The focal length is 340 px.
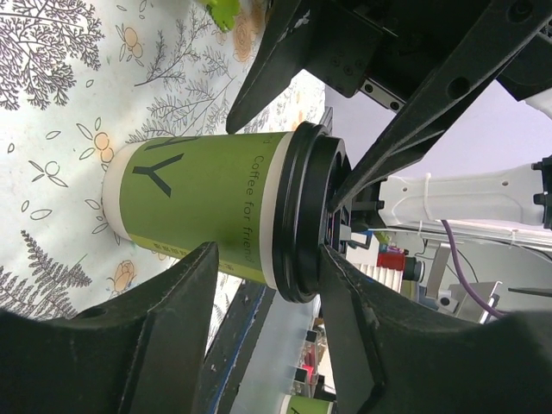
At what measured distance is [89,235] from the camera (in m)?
0.175

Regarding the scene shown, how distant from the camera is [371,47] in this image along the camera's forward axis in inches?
7.49

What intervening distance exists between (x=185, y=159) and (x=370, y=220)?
15.91 inches

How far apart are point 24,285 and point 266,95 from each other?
0.154 m

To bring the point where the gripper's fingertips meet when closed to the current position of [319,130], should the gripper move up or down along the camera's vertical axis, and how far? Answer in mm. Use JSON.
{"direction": "up", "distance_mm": 55}

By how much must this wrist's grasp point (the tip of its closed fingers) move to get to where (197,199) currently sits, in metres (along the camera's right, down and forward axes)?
(-0.032, -0.023, 0.007)

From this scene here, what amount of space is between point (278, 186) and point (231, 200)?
0.022 m

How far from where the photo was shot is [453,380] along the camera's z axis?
0.044 metres

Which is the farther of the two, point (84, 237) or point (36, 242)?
point (84, 237)

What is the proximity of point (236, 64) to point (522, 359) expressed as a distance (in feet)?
1.046

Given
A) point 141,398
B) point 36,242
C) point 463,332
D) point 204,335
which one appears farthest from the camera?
point 36,242

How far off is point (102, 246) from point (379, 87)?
0.189 m

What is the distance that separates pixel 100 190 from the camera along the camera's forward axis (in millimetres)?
178

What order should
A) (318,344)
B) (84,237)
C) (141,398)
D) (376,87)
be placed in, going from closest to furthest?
1. (141,398)
2. (84,237)
3. (376,87)
4. (318,344)

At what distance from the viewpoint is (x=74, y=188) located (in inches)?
6.41

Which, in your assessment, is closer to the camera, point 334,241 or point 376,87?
point 334,241

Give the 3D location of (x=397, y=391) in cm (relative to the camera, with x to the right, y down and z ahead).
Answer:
(2.3, 3.2, 6.0)

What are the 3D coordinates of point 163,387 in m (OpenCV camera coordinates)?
(-0.023, 0.039, 0.074)

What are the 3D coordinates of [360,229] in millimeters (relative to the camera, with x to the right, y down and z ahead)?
(143, 31, 527)

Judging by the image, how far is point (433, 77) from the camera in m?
0.146

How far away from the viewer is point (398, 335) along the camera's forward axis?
5.5cm

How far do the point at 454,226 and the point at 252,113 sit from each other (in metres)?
0.775

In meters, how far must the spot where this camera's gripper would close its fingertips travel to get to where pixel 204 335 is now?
0.046

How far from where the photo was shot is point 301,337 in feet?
2.678

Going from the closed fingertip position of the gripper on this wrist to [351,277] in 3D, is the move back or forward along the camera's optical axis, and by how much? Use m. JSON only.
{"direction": "back", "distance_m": 0.049}

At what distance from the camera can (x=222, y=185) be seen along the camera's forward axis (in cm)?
15.2
